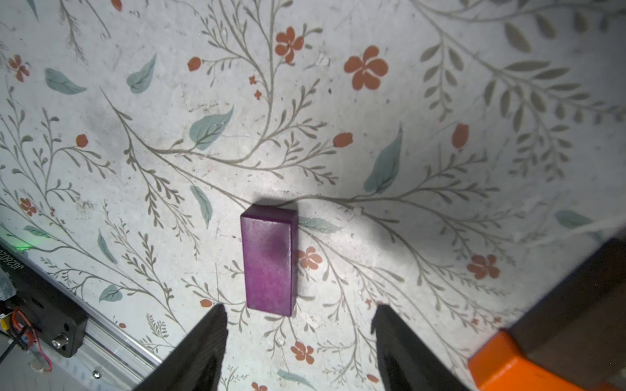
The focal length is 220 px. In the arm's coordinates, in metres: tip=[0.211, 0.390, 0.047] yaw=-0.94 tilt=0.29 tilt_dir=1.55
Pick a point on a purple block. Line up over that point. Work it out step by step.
Purple block: at (269, 262)
Where the gripper would land: (319, 265)
Error right in the picture ~ -0.025 m
Error up in the picture ~ 0.007 m
Picture right, in the arm's axes = (cos(yaw), sin(yaw)) = (cos(-0.94), sin(-0.94)) = (0.590, -0.808)
Picture up, in the arm's axes = (-sin(yaw), cos(yaw)) = (0.808, 0.590)
Move = error right * picture right + error up * picture up = -0.025 * (0.590, -0.808) + 0.007 * (0.808, 0.590) = (-0.009, 0.024) m
New position = tip + move = (0.211, 0.390) + (-0.009, 0.024) = (0.202, 0.414) m
Length of the move = sqrt((-0.009)**2 + 0.024**2) = 0.026 m
Lined up before the move (within 0.02 m)? 0.026 >= 0.02, so no
